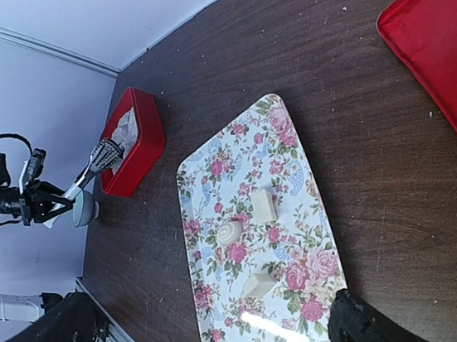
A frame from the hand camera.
In the wrist cam, what up/down offset separates the end effector's pointing axis from the red lid at pixel (435, 39)? Tell me briefly.
Estimate: 11.9 cm up.
For alignment with the red lid at pixel (435, 39), what lateral step should the arm take? Tell me briefly.
Approximately 21.9 cm right.
If we only count the gripper's forward direction, how far is the red lid at pixel (435, 39) from the fingertips? Answer in a sentence.
It's 16.0 cm.
How far does the floral tray at pixel (303, 171) sit to either side of the jaws? Tell me briefly.
Maybe 10.1 cm right.
Along the approach direction, how far is the floral tray at pixel (303, 171) past the fingertips? Tell me briefly.
19.8 cm in the pointing direction.
